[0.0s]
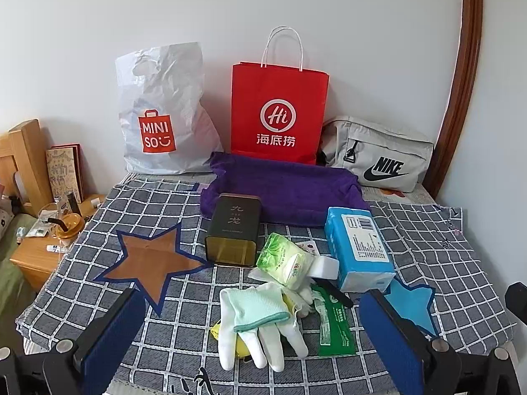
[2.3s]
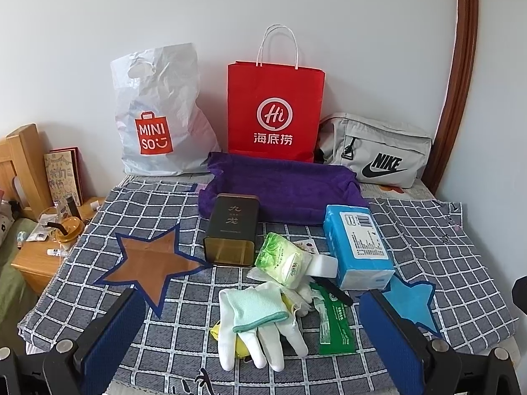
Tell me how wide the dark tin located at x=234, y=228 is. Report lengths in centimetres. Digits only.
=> 7.5
